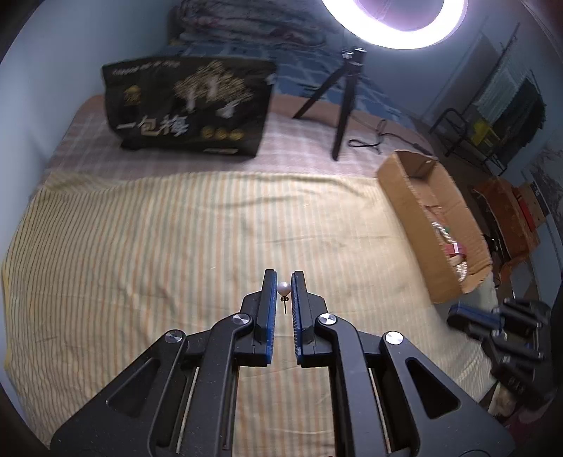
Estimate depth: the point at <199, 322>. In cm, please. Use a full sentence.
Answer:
The camera sees the point at <199, 322> at a depth of 18.5 centimetres.
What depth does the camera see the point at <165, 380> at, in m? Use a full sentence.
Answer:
From the viewpoint of this photo, the point at <165, 380> is 0.045 metres away.
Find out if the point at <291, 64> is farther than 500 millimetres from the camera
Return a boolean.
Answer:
true
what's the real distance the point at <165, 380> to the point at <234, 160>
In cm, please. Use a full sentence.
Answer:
Going straight from the point at <165, 380> to the point at <234, 160> covers 29.6 centimetres.
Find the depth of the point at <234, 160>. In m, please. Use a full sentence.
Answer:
The camera sees the point at <234, 160> at a depth of 0.305 metres.
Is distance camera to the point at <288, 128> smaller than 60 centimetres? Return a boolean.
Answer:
true
